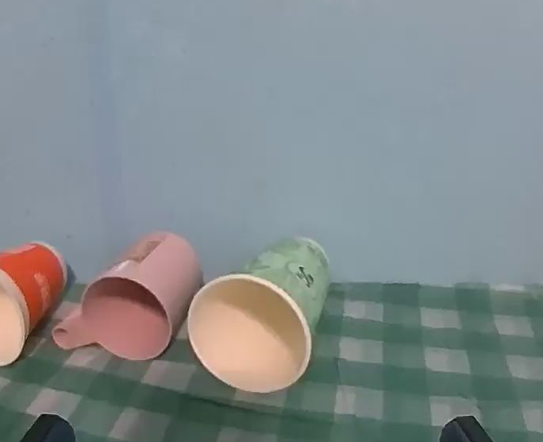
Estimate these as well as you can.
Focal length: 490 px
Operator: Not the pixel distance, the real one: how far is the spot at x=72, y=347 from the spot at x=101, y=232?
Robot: 12.8 cm.
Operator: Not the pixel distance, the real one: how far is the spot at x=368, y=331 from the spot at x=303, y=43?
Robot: 24.1 cm.
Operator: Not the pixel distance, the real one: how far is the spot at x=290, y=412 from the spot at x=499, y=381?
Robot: 16.2 cm.
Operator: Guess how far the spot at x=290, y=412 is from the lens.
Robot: 30.8 cm.
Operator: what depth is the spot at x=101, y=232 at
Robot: 45.8 cm.
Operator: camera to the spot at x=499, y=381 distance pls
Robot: 32.7 cm.
